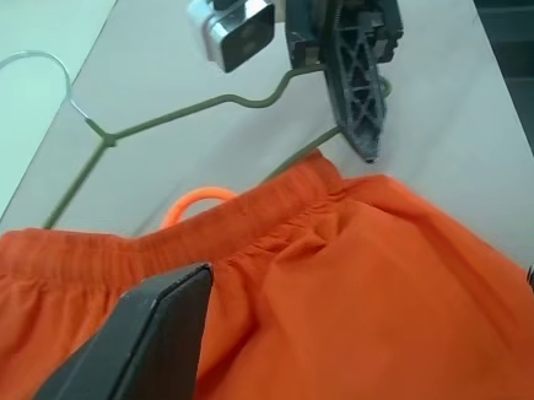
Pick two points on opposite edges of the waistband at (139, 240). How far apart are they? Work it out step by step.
Actual span ≈ 19.0 cm
Endpoints: (11, 274), (342, 188)
Apparent span = √((342 - 11)² + (274 - 188)²) = 342 px
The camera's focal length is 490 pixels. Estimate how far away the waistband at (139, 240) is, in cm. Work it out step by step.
Distance from the camera = focal length · actual span / apparent span = 490 · 19.0 / 342 = 27.2 cm
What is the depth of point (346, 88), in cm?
28.9
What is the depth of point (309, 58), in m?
0.296
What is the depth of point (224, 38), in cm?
27.0
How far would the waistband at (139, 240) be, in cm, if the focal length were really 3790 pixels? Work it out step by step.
Distance from the camera = focal length · actual span / apparent span = 3790 · 19.0 / 342 = 210.6 cm
